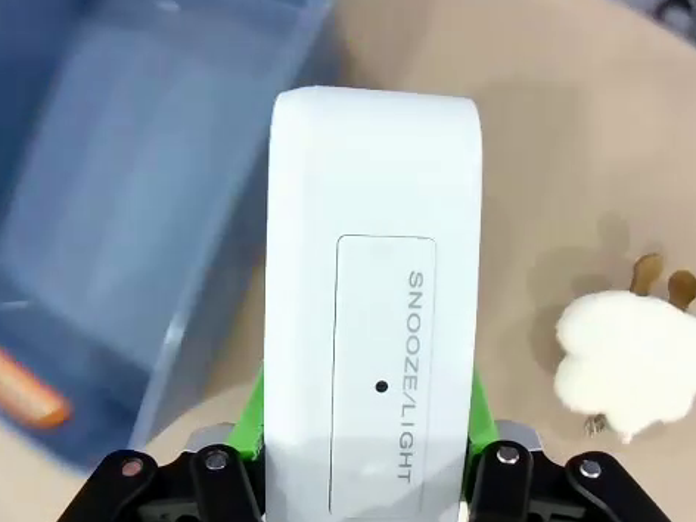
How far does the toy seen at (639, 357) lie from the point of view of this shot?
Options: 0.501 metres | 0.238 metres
0.238 metres
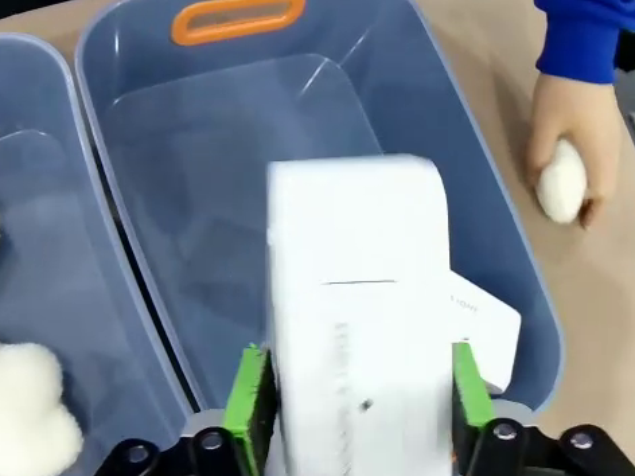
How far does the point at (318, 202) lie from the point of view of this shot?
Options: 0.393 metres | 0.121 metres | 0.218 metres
0.121 metres
